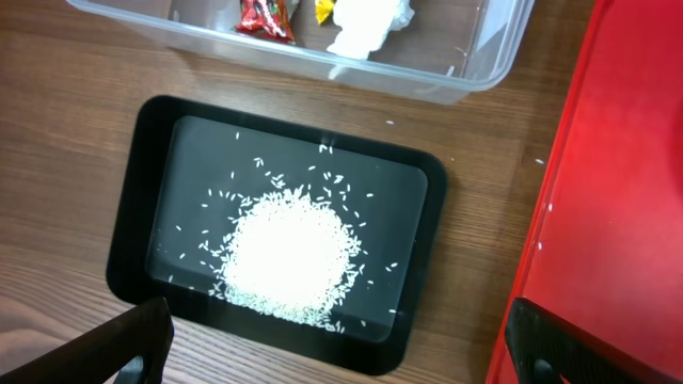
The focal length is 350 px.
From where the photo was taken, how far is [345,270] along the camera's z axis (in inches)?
12.48

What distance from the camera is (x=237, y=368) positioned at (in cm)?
33.2

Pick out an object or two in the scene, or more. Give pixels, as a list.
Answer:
- clear tub (448,77)

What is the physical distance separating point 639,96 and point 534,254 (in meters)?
0.157

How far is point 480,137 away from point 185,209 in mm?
283

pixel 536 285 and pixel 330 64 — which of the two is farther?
pixel 536 285

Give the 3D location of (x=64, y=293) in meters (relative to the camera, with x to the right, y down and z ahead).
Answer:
(-0.285, 0.104, 0.352)

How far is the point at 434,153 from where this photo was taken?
1.015 feet

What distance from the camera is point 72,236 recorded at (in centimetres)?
35.1

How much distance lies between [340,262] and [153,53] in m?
0.274

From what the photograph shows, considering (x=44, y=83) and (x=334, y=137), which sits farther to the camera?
(x=44, y=83)

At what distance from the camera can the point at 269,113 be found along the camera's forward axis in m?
0.326

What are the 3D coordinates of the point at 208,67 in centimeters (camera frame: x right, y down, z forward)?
(-12.8, -12.1, 33.3)

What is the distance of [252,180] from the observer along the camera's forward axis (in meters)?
0.326

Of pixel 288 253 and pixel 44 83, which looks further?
pixel 44 83

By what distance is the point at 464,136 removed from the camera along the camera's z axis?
0.306 m

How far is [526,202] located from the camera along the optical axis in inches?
11.84

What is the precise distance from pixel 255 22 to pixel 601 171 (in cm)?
31.9
